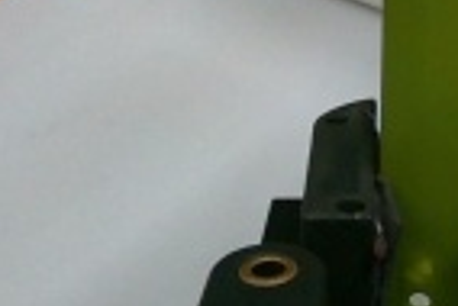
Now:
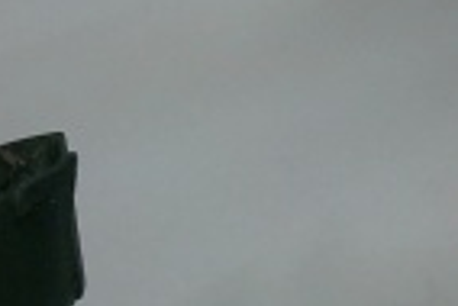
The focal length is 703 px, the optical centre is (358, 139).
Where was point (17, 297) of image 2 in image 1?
on the gripper
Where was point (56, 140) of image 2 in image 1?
on the gripper
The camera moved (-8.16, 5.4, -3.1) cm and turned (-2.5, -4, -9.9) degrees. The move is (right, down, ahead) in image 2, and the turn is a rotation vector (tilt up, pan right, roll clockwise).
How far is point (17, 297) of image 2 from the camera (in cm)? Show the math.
Same point in image 1: it moves with the camera, so can't triangulate
Depth ≈ 7.5 cm
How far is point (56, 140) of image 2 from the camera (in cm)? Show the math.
Same point in image 1: it moves with the camera, so can't triangulate
Depth ≈ 8.6 cm
